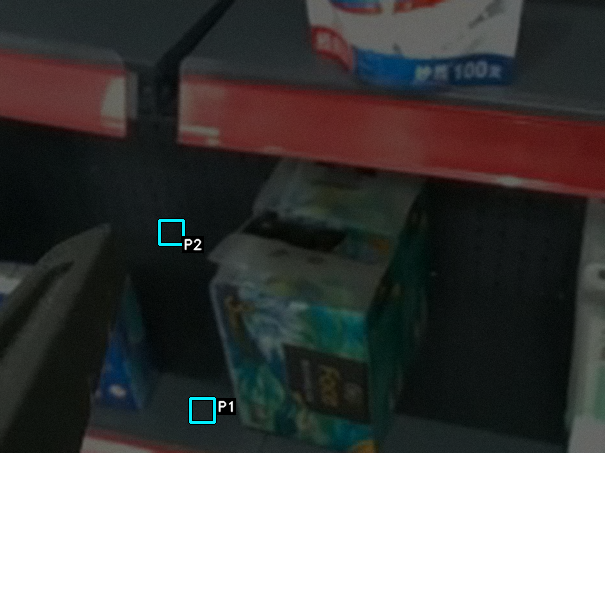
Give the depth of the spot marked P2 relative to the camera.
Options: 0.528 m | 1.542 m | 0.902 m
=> 0.902 m
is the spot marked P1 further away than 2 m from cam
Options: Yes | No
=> No
